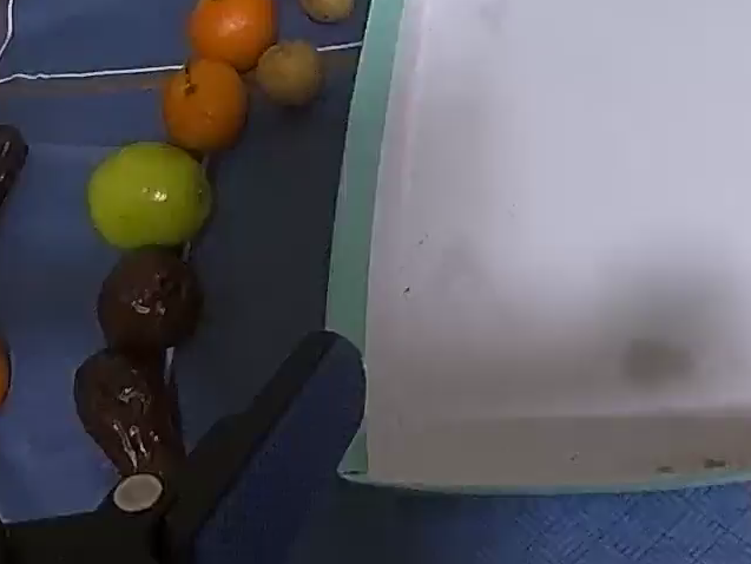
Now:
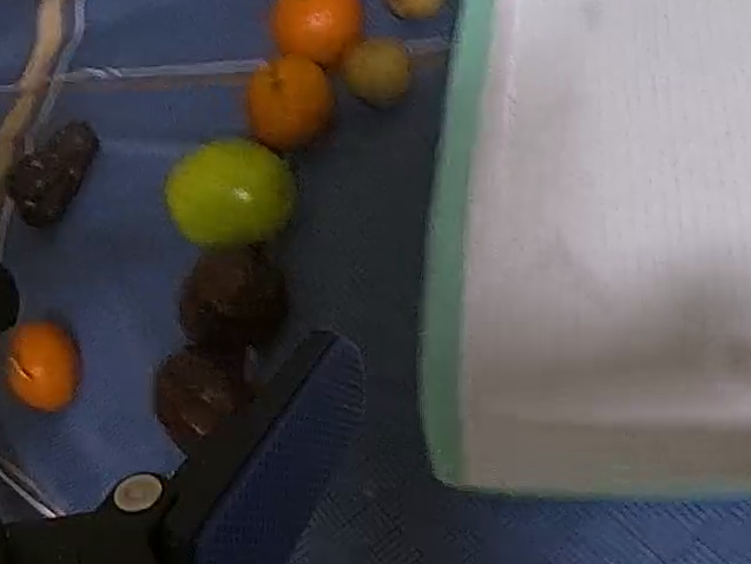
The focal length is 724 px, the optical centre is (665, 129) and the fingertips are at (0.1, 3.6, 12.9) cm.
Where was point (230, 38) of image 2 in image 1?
[151, 42]
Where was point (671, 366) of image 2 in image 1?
[573, 364]
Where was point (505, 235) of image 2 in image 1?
[410, 236]
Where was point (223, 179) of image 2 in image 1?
[142, 183]
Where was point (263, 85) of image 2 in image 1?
[179, 89]
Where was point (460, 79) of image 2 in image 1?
[368, 82]
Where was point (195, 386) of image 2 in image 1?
[115, 388]
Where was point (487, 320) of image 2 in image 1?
[392, 320]
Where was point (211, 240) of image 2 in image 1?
[130, 243]
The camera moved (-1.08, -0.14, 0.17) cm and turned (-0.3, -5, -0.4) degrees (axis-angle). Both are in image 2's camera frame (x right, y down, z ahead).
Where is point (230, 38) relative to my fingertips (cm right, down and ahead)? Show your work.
Same point in image 1: (151, 42)
Lens distortion: too large to triangulate
Estimated depth ≈ 28.8 cm
Right of the camera ≈ -20.0 cm
Down from the camera ≈ -4.2 cm
From the fingertips = (right, down, depth) - fingertips = (-20.0, -4.2, 28.8) - (0.1, 3.6, 12.9) = (-20.1, -7.8, 15.9) cm
Is that point where the fingertips would close? no
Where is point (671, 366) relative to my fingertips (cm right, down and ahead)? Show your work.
Same point in image 1: (573, 364)
Lens distortion: too large to triangulate
Estimated depth ≈ 19.0 cm
Right of the camera ≈ 0.2 cm
Down from the camera ≈ 6.5 cm
From the fingertips = (right, down, depth) - fingertips = (0.2, 6.5, 19.0) - (0.1, 3.6, 12.9) = (0.1, 2.9, 6.1) cm
Is that point where the fingertips would close? no
